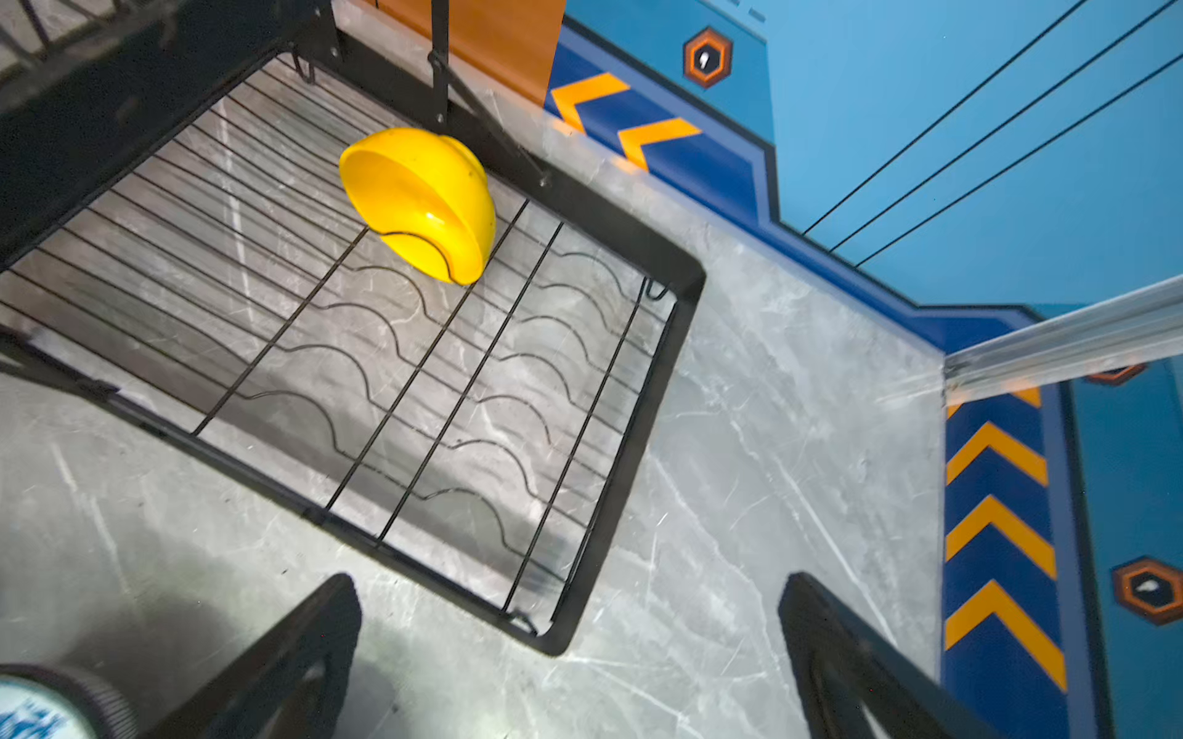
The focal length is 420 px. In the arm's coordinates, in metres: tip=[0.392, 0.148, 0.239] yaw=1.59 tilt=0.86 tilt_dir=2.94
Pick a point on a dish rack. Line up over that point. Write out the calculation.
Dish rack: at (441, 417)
Where the gripper would land: (495, 548)
Offset right in the image ≈ -0.045 m
Offset up in the image ≈ 0.087 m
Image right, in the arm's axes = (cos(yaw), sin(yaw)) = (cos(1.59), sin(1.59)) = (-0.019, 1.000)
Image up, in the arm's axes = (-sin(yaw), cos(yaw)) = (-1.000, -0.019)
Move = offset right * image right + offset up * image up = -0.045 * (-0.019, 1.000) + 0.087 * (-1.000, -0.019) = (-0.086, -0.047) m
Goal = tip + move = (0.392, 0.148) + (-0.086, -0.047) = (0.306, 0.101) m
Length of the move = sqrt((-0.086)^2 + (-0.047)^2) = 0.098 m
Already lined up (within 0.02 m)? 0.098 >= 0.02, so no
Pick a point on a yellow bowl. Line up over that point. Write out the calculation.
Yellow bowl: at (425, 217)
Where the gripper would land: (495, 548)
Offset right in the image ≈ -0.072 m
Offset up in the image ≈ 0.229 m
Image right, in the arm's axes = (cos(yaw), sin(yaw)) = (cos(1.59), sin(1.59)) = (-0.019, 1.000)
Image up, in the arm's axes = (-sin(yaw), cos(yaw)) = (-1.000, -0.019)
Move = offset right * image right + offset up * image up = -0.072 * (-0.019, 1.000) + 0.229 * (-1.000, -0.019) = (-0.228, -0.076) m
Goal = tip + move = (0.392, 0.148) + (-0.228, -0.076) = (0.164, 0.072) m
Length of the move = sqrt((-0.228)^2 + (-0.076)^2) = 0.240 m
Already lined up (within 0.02 m)? 0.240 >= 0.02, so no
